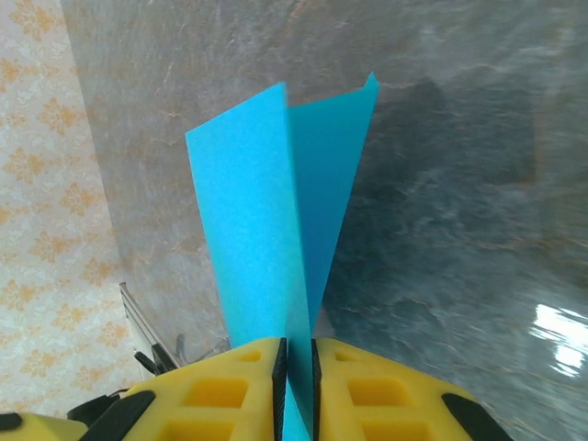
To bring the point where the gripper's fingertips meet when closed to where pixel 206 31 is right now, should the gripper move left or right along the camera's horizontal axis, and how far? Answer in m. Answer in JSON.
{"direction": "left", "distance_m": 0.053}

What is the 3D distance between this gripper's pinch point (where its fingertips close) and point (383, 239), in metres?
0.061

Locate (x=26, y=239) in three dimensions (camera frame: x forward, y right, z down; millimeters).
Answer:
(590, -450, 36)

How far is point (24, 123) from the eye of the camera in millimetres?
558

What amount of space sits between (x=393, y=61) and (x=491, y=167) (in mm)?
46

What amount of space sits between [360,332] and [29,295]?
66.7cm

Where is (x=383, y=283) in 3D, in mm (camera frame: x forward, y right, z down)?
(143, 34, 26)

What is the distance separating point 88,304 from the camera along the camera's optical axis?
2.200 ft

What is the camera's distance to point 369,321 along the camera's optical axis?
15.5 cm

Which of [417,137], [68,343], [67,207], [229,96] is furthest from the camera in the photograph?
[68,343]

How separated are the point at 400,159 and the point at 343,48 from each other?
0.152 ft

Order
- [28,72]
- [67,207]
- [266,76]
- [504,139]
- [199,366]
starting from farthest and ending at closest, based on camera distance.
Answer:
[67,207] > [28,72] > [266,76] > [504,139] > [199,366]

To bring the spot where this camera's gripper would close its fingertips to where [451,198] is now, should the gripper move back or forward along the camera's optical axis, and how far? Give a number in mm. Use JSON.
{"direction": "forward", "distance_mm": 18}

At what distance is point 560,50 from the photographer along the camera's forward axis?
0.268 feet

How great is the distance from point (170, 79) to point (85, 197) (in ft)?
1.531

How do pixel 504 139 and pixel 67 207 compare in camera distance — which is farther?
pixel 67 207

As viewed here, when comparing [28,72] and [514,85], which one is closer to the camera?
[514,85]

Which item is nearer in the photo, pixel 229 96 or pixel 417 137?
pixel 417 137

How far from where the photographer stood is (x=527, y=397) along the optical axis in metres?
0.108

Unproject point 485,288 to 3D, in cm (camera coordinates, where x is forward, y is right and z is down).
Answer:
(11.0, 5.8, 2.2)

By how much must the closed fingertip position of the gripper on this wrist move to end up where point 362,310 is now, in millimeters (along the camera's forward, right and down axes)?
(64, 28, 6)

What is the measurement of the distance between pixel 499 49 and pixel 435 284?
7.4cm

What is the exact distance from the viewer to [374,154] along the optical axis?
5.17 inches

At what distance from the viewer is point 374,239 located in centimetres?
14.2

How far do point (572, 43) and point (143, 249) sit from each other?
1.553 ft

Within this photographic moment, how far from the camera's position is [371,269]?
0.482ft

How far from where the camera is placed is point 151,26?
26.5cm
